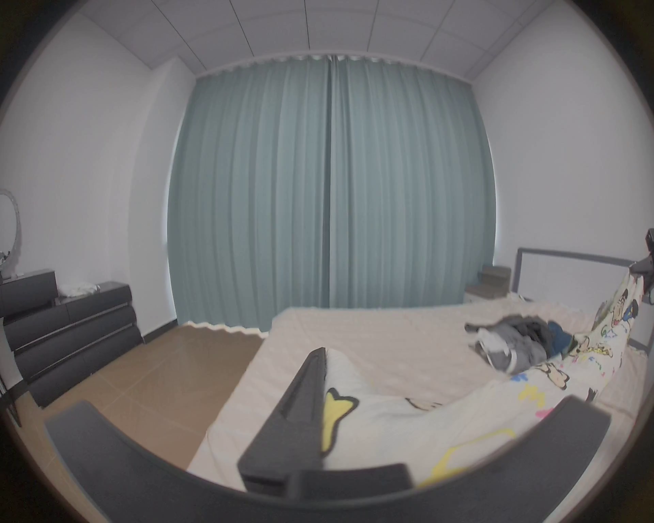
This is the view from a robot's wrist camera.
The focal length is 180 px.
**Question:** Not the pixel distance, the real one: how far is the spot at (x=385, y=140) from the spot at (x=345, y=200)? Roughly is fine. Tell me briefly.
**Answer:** Around 0.7 m, point to point.

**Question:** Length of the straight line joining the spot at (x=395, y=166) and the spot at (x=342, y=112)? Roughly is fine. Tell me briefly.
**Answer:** Around 0.7 m, point to point.

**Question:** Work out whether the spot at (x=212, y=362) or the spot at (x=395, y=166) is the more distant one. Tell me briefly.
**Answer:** The spot at (x=395, y=166) is the more distant one.

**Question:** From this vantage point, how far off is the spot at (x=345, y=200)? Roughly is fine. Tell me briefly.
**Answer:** Approximately 1.3 m.

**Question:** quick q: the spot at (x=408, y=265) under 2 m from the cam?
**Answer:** Yes.

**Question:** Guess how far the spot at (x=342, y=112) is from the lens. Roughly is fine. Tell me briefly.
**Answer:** Maybe 1.3 m.

